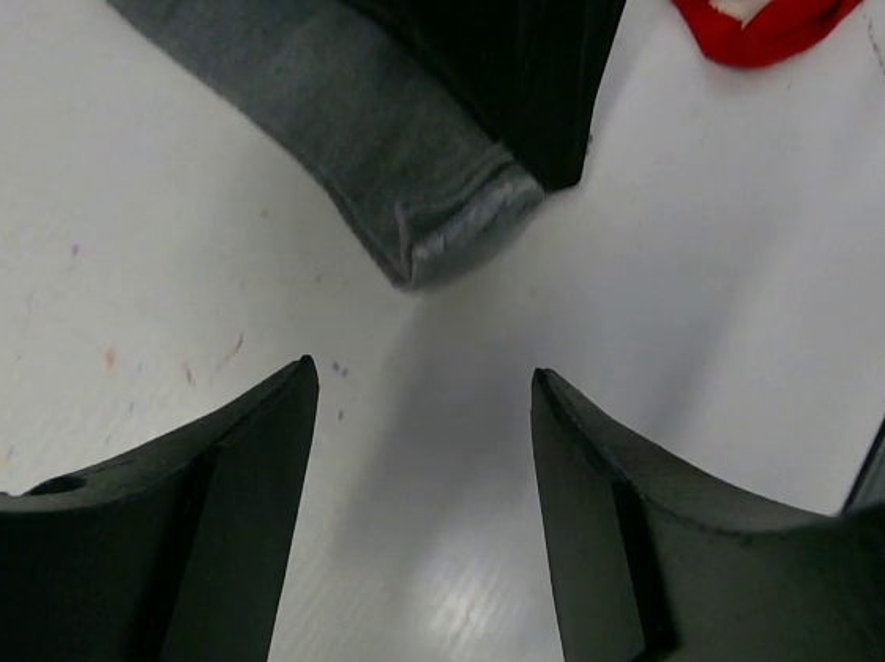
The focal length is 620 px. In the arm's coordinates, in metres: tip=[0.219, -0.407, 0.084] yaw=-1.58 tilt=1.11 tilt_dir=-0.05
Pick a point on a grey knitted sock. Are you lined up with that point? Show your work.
Grey knitted sock: pixel (429, 191)
Spot straight below the gripper: (415, 400)
Gap right in the image: about 0.003 m
Gap up in the image: about 0.073 m
Image right, in the arm's axes = (cos(yaw), sin(yaw)) = (cos(-1.58), sin(-1.58)) = (-0.009, -1.000)
Image up, in the arm's axes = (-sin(yaw), cos(yaw)) = (1.000, -0.009)
Move = gap right * image right + gap up * image up = 0.003 * (-0.009, -1.000) + 0.073 * (1.000, -0.009) = (0.073, -0.004) m
New position = tip + move = (0.219, -0.407) + (0.073, -0.004) = (0.292, -0.411) m
Length of the move = sqrt(0.073^2 + (-0.004)^2) = 0.073 m
Lined up (within 0.02 m)? 0.073 >= 0.02, so no
